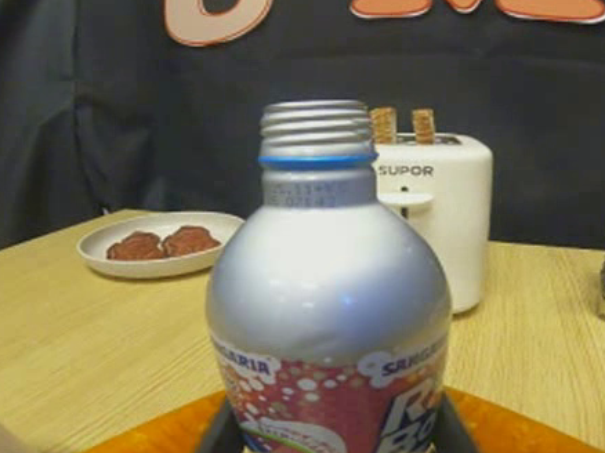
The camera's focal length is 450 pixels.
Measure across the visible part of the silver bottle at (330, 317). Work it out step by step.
Actual span ~ 6.0 cm
Opposite edges: (207, 317), (449, 317)
Apparent span = 449 - 207 = 242 px
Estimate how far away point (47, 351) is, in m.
0.332
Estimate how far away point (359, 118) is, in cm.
10.4
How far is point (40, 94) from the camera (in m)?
0.740
